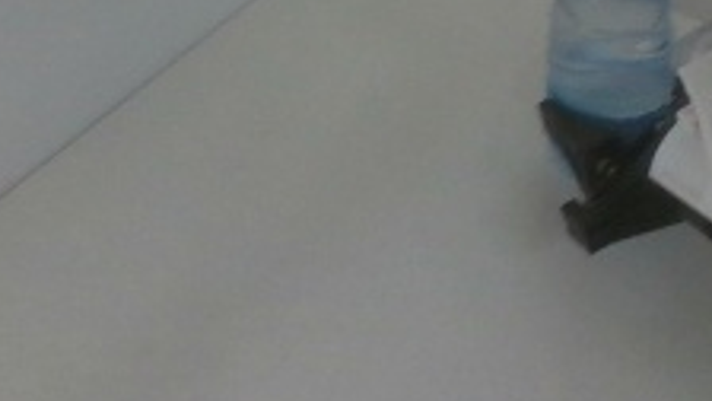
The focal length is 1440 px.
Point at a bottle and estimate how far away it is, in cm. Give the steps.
Position in the image: (611, 4)
Opposite edges: (551, 17), (669, 17)
Size in the image = 669 - 551 = 118 px
Physical size ≈ 5.7 cm
Depth = focal length * physical size / size in the image = 1440 * 5.7 / 118 = 69.6 cm
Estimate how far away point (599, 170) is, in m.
0.72
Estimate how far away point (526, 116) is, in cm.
81.4
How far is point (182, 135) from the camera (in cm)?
82.6
